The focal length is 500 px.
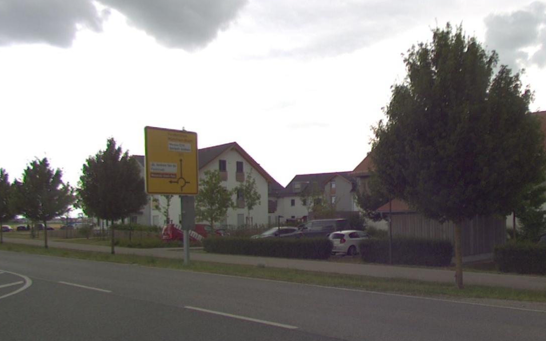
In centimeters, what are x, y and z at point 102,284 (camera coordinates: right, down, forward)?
(-413, 275, 1285)

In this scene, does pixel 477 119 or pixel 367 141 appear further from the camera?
pixel 367 141

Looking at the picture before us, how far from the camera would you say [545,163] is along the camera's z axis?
12826 mm

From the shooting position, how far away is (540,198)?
21.3 metres

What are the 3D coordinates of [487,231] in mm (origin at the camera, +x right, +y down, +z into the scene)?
(10561, 2897, 23274)

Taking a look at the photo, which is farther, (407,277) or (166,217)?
(166,217)

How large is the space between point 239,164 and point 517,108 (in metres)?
45.8

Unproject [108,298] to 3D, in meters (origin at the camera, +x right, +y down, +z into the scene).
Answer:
(-3.22, 2.49, 10.33)

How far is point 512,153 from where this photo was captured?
38.7 ft

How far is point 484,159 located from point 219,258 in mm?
20310

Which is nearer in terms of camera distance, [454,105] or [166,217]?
[454,105]

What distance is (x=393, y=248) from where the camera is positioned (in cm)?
2207

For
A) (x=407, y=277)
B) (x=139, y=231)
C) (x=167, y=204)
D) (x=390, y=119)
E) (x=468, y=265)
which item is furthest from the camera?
(x=167, y=204)

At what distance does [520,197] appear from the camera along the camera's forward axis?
12.8 meters

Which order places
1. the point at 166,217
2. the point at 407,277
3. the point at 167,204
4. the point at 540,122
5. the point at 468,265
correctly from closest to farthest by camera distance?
1. the point at 540,122
2. the point at 407,277
3. the point at 468,265
4. the point at 166,217
5. the point at 167,204

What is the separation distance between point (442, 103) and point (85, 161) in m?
24.6

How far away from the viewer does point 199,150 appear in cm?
2342

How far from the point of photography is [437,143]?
485 inches

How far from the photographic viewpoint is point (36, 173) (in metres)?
40.6

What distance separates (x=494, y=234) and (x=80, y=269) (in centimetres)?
1862

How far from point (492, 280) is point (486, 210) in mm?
4253

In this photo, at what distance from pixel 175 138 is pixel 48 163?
22691mm

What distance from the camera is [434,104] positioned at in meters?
12.7
